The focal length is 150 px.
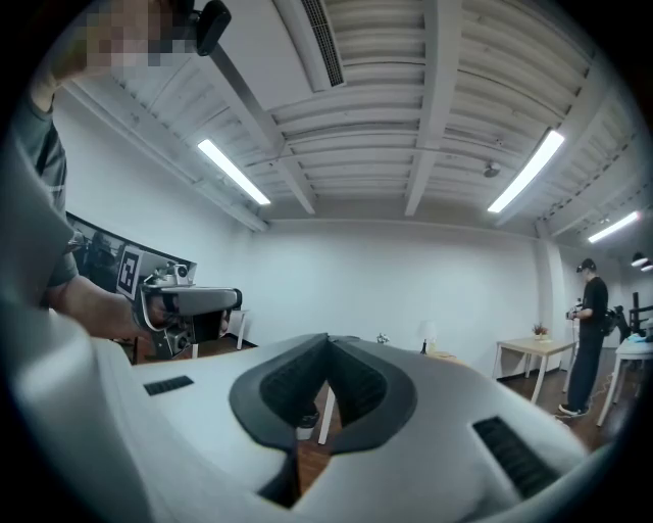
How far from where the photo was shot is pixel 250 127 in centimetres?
113.2

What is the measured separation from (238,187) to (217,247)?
4.084 feet

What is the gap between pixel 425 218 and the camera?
80.41 inches

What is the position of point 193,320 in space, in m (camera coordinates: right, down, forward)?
(-0.181, 0.086, 0.163)

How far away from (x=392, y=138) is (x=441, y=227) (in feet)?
5.027

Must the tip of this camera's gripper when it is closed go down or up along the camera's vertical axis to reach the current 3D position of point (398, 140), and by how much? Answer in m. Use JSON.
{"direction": "up", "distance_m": 1.297}

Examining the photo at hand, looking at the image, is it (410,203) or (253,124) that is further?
(410,203)

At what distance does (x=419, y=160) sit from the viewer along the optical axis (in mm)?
1244

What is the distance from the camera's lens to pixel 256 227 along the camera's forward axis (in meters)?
2.903

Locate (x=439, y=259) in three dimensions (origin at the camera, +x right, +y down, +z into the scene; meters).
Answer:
(1.655, 0.039, 1.964)

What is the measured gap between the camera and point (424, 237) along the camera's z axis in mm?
2102

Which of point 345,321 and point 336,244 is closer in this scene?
point 345,321

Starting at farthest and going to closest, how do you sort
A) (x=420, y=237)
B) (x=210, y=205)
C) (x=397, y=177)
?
(x=210, y=205)
(x=420, y=237)
(x=397, y=177)

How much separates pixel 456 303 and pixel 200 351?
3.750 m

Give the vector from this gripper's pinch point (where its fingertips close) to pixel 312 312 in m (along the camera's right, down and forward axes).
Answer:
(-0.205, 0.809, 2.238)

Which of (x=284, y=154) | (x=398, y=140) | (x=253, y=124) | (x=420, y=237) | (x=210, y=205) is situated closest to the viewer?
(x=253, y=124)

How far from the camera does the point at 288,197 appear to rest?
2785mm

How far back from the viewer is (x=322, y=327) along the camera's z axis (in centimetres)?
223.9

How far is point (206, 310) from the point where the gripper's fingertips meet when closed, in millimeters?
135

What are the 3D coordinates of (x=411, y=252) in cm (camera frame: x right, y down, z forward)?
(126.8, -6.7, 211.7)

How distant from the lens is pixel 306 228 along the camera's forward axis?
276.1 centimetres

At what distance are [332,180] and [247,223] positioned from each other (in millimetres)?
1761

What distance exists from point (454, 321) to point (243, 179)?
3277 mm

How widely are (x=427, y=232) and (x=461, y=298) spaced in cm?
110.6

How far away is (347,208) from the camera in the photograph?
97.87 inches

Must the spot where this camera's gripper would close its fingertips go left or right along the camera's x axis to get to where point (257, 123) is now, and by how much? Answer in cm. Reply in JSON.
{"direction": "left", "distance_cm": 63.9}

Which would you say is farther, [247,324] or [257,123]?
[247,324]
